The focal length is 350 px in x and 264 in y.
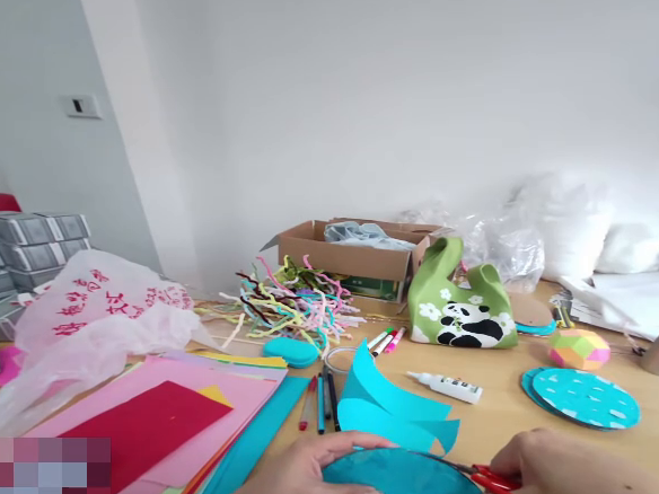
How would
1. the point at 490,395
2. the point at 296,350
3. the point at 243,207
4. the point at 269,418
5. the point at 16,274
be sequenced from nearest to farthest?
the point at 269,418, the point at 490,395, the point at 296,350, the point at 16,274, the point at 243,207

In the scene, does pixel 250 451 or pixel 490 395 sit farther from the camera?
pixel 490 395

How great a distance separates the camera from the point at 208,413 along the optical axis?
0.461 metres

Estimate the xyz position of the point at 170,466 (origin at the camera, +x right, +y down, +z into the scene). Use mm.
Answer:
(-180, 326, 361)

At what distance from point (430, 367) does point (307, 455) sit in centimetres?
37.4

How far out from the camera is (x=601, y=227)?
0.916m

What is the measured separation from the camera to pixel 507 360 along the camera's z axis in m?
0.584

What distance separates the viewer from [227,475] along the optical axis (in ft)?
1.137

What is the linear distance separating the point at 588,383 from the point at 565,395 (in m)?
0.072

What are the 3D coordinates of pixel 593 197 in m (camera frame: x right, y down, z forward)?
(0.699, -0.171, 0.917)

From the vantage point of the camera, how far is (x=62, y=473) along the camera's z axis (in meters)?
0.351

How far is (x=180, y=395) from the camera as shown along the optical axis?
494 mm

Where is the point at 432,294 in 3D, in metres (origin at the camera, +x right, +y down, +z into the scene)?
(0.216, 0.133, 0.710)

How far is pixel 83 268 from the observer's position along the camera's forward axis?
0.710 metres

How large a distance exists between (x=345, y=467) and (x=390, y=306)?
59.5 centimetres

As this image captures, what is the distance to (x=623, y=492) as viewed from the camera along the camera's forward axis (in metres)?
0.158

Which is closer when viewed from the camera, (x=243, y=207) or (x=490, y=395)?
(x=490, y=395)

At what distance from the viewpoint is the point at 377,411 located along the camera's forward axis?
319 millimetres

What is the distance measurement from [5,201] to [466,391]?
6.500 feet

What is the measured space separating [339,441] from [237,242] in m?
1.459

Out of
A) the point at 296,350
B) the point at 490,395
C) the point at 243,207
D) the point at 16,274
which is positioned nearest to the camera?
the point at 490,395

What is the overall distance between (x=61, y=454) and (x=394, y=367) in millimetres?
451
